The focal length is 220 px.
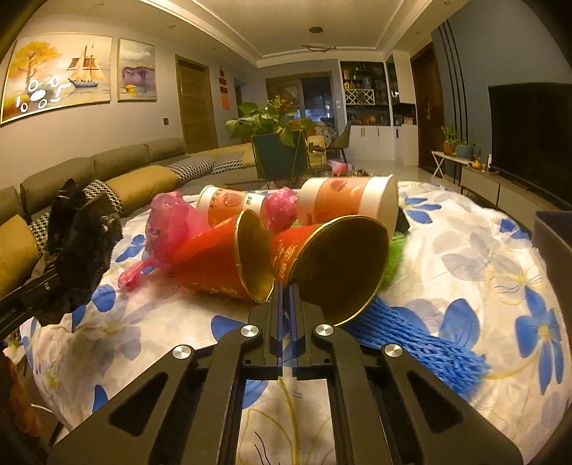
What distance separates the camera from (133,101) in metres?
1.569

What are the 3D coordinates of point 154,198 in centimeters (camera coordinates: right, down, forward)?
(-14.0, -3.8, 20.6)

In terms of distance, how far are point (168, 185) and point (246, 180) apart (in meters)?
0.669

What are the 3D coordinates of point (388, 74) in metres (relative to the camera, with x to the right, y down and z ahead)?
(2.256, -3.502, 3.515)

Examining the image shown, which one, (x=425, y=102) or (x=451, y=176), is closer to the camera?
(x=451, y=176)

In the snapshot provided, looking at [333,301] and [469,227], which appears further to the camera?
[469,227]

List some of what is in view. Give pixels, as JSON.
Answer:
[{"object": "blue foam net", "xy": [422, 343]}, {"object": "black bag", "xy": [82, 233]}, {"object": "grey bin", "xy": [553, 233]}]

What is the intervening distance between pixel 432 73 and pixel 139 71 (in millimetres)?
4203

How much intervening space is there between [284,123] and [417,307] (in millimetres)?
632

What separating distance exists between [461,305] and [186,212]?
0.264m

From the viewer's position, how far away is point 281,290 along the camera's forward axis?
114mm

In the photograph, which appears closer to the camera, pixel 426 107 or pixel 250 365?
pixel 250 365

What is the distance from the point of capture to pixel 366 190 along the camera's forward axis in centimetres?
15.7

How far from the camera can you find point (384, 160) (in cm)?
428.2

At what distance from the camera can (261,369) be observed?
67 mm

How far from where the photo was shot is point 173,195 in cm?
20.5

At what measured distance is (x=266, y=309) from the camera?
0.097 meters

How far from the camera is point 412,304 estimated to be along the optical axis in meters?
0.152
